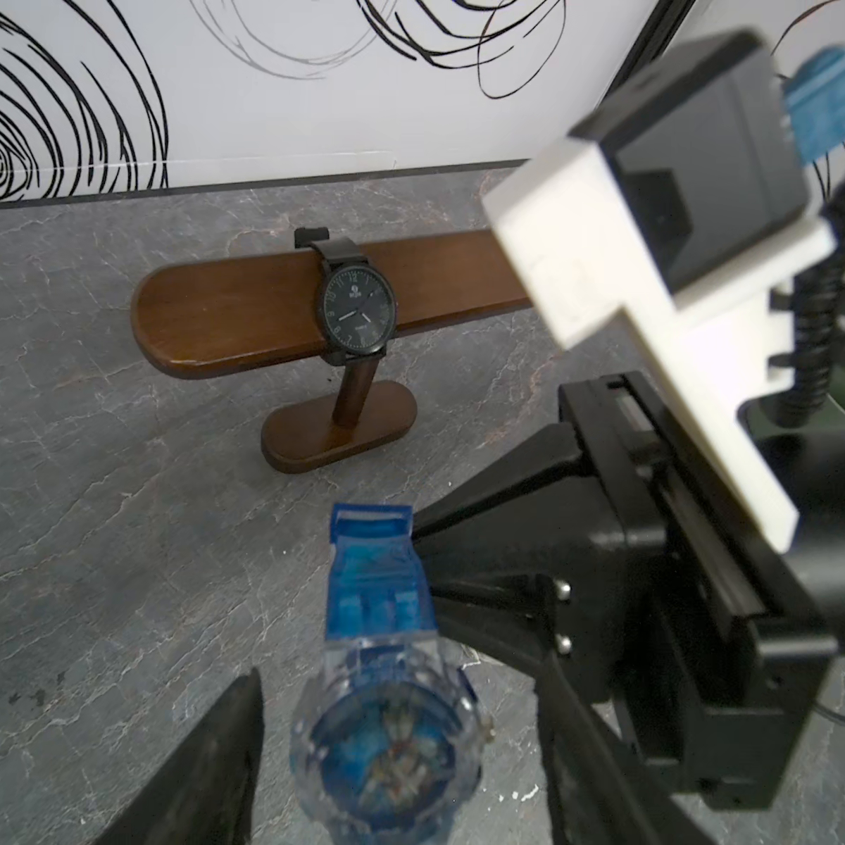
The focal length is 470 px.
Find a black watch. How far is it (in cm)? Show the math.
Position in the image: (356, 301)
Edges: (343, 237), (364, 357)
Size in pixels = sqrt((364 - 343)**2 + (357 - 237)**2) = 122 px
Real size ~ 5.7 cm
Depth = focal length * real size / size in pixels = 470 * 5.7 / 122 = 22.0 cm
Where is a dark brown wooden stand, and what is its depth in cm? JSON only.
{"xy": [220, 318], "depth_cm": 20.6}
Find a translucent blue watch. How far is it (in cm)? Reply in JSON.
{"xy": [389, 720], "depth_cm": 8.7}
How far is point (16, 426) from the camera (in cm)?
30.7
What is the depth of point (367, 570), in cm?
11.2
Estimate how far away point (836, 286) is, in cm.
9.6
